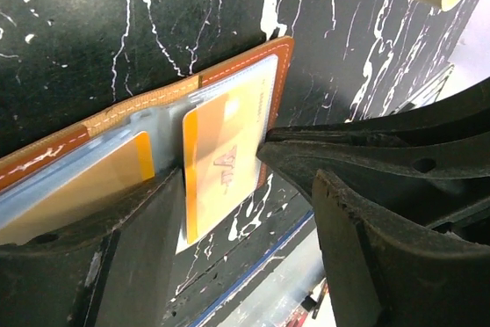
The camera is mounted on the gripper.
### how far forward must the claw go to be level with the yellow credit card at <225, 128>
0.6 inches

### distance left right from fingers to the yellow credit card at <225, 128>?
0.4 inches left

